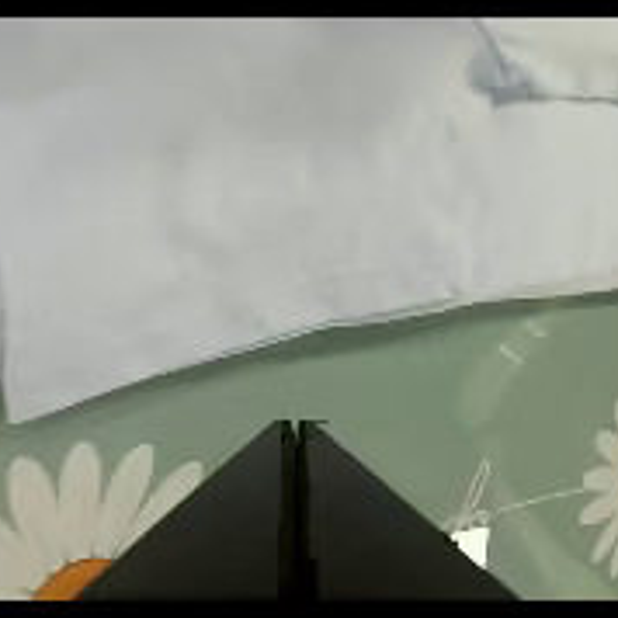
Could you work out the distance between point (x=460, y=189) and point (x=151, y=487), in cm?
Point (x=460, y=189) and point (x=151, y=487) are 16.8 cm apart.
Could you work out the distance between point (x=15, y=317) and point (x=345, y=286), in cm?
Point (x=15, y=317) and point (x=345, y=286) are 12.2 cm apart.
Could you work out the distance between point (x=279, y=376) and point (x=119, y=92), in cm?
Point (x=279, y=376) and point (x=119, y=92) are 11.6 cm apart.
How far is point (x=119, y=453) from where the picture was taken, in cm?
The camera is separated from point (x=119, y=453) by 28.2 cm.
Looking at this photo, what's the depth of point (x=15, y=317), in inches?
The z-distance from the camera to point (x=15, y=317) is 10.0 in.
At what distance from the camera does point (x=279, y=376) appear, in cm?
In this image, the depth of point (x=279, y=376) is roughly 31.1 cm.
